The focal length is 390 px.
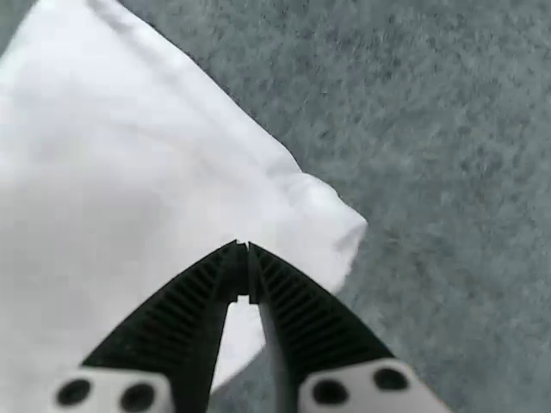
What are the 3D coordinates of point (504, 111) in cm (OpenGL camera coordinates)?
(11.8, 4.5, -19.8)

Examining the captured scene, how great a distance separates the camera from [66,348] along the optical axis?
190 mm

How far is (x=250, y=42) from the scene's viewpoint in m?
0.180

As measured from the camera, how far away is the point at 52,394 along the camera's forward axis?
7.1cm

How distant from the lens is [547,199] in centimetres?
20.6

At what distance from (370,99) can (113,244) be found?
14.1 cm

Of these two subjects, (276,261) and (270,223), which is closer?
(276,261)

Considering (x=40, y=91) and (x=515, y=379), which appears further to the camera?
(x=515, y=379)

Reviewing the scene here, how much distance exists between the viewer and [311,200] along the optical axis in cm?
19.3

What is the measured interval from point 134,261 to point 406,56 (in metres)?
0.163

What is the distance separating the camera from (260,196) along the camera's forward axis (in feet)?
0.622

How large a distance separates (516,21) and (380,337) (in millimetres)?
173

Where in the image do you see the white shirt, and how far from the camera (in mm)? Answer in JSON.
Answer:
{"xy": [104, 172], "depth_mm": 179}

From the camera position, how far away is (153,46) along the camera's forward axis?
17.5 centimetres

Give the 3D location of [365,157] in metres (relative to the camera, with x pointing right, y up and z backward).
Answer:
(0.047, 0.022, -0.194)

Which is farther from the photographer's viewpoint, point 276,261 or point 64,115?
point 64,115

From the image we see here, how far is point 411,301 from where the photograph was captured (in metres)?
0.207
